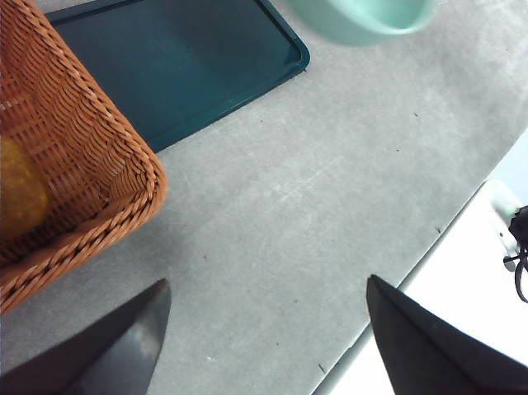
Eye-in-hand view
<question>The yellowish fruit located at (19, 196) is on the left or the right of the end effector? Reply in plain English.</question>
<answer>Relative to the gripper, the yellowish fruit located at (19, 196) is on the left.</answer>
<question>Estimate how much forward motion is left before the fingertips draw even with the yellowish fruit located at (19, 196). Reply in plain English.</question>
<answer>The forward distance from the fingertips along the gripper's pointing direction to the yellowish fruit located at (19, 196) is 12.2 cm.</answer>
